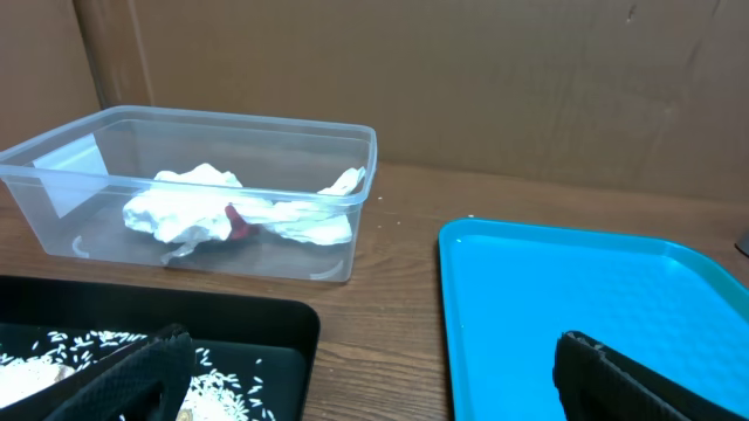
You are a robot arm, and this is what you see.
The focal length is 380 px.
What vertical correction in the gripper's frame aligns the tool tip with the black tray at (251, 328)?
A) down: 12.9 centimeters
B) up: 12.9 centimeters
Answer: A) down: 12.9 centimeters
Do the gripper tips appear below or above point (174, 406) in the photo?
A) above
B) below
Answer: A) above
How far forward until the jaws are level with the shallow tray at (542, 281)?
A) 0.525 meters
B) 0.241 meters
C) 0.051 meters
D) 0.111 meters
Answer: B) 0.241 meters
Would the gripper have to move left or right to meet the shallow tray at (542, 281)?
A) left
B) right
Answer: B) right
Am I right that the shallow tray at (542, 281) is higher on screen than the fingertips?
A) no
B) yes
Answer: B) yes
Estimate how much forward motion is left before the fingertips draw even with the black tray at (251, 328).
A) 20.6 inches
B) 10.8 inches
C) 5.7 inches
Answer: C) 5.7 inches
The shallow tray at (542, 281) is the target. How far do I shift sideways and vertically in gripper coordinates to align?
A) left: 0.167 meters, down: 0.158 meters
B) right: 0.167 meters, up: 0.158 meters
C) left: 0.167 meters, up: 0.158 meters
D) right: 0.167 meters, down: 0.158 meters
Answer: D) right: 0.167 meters, down: 0.158 meters
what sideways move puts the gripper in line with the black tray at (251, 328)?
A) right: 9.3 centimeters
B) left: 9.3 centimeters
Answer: B) left: 9.3 centimeters
